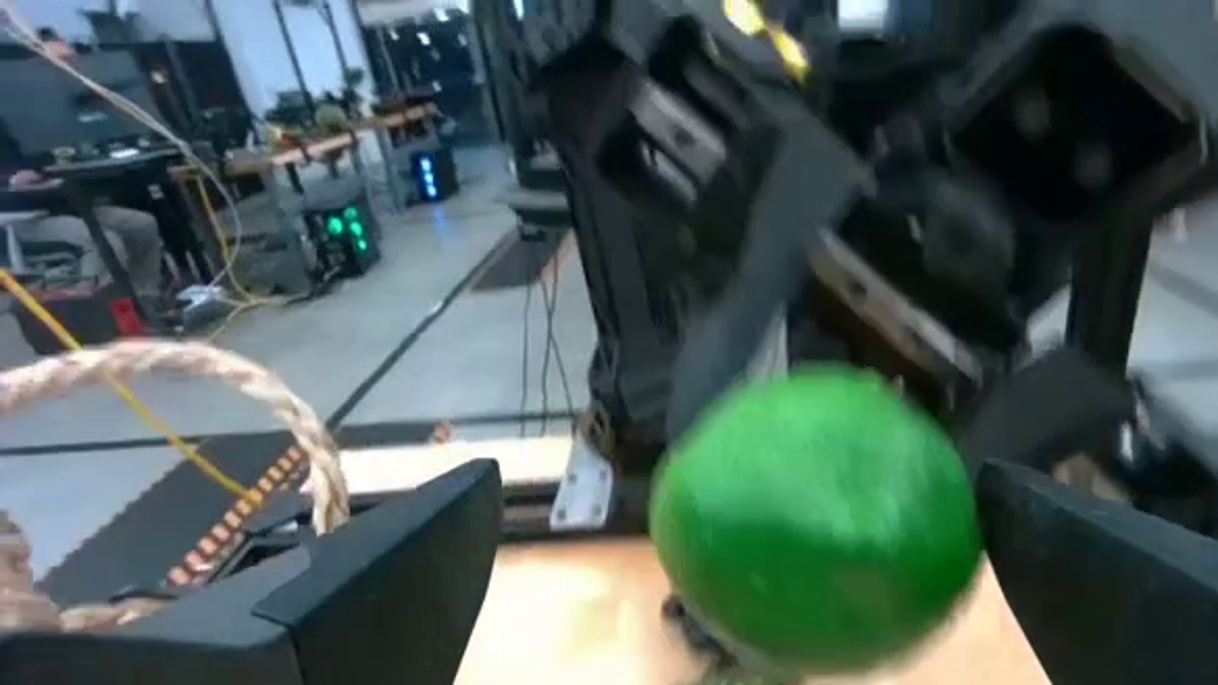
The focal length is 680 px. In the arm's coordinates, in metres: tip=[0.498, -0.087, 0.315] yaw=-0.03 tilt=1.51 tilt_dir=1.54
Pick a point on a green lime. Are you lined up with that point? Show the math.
Green lime: pixel (819, 546)
Spot straight below the gripper: (734, 498)
Gap right in the picture ≈ 0.010 m
Gap up in the picture ≈ -0.020 m
Picture right, in the arm's axes = (cos(yaw), sin(yaw)) = (cos(-0.03), sin(-0.03)) = (1.000, -0.030)
Picture up, in the arm's axes = (-sin(yaw), cos(yaw)) = (0.030, 1.000)
Move = gap right * picture right + gap up * picture up = 0.010 * (1.000, -0.030) + (-0.020) * (0.030, 1.000) = (0.009, -0.020) m
Goal = tip + move = (0.498, -0.087) + (0.009, -0.020) = (0.507, -0.107) m
Distance to move = sqrt(0.009^2 + (-0.020)^2) = 0.022 m
Lined up (within 0.02 m)? 0.022 >= 0.02, so no
